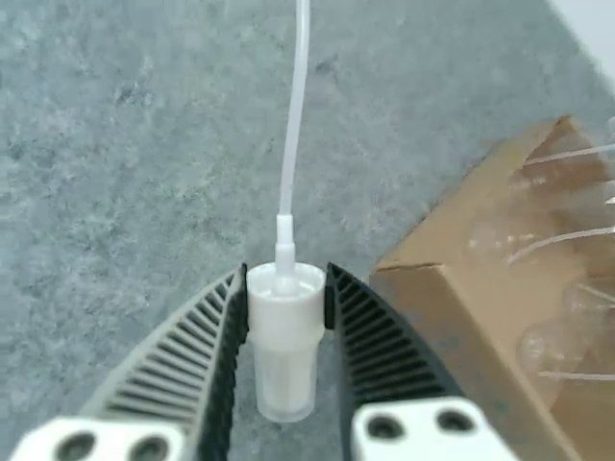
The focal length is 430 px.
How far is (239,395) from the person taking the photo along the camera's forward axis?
0.693 ft

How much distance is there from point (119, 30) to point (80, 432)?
0.217 m

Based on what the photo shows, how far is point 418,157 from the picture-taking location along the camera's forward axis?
300 mm

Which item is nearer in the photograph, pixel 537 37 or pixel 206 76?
pixel 206 76

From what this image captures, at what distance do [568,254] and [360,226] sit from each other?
196 mm

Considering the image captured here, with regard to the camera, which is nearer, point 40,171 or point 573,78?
point 40,171

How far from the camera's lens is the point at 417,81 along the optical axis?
313 mm

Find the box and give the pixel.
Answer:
(460,317)

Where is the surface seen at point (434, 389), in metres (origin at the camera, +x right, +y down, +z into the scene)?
(0.026, 0.031, 0.088)

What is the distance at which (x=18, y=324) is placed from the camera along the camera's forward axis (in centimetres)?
18.7

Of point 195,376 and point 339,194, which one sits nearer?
point 195,376

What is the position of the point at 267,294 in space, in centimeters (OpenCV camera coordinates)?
(-1.2, 1.7, 12.5)

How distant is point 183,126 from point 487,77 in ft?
0.808

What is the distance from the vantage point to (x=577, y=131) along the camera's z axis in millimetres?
308

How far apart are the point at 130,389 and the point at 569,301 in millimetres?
350

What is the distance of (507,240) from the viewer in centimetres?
32.9

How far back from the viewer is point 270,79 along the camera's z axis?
0.254 metres

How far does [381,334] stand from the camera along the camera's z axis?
0.340 feet
